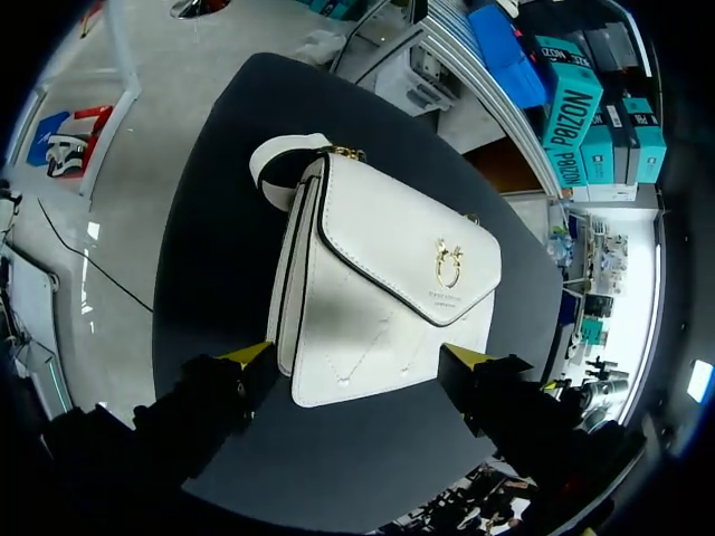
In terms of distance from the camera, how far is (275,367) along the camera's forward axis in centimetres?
10.2

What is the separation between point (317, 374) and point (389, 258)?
6.9 cm

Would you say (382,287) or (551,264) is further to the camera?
(551,264)

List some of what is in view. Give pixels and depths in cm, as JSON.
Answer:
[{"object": "bag", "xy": [374, 290], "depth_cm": 12.2}]

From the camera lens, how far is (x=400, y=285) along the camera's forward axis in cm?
12.7

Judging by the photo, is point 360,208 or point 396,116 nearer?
point 360,208

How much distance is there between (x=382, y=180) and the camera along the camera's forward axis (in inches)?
4.91

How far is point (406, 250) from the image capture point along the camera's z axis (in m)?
0.130

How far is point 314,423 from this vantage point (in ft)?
0.583

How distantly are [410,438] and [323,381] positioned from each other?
0.242m

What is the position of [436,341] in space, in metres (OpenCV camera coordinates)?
(0.056, 0.053, 0.154)

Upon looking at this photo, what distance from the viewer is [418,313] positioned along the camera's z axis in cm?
13.9

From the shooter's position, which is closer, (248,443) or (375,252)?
(375,252)

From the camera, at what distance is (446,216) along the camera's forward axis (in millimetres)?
152

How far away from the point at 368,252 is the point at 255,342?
0.341ft

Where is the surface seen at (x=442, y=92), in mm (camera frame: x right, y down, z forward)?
(368, -746, 761)

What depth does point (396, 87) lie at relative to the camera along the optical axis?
0.793 metres

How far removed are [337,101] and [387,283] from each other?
16.6 centimetres
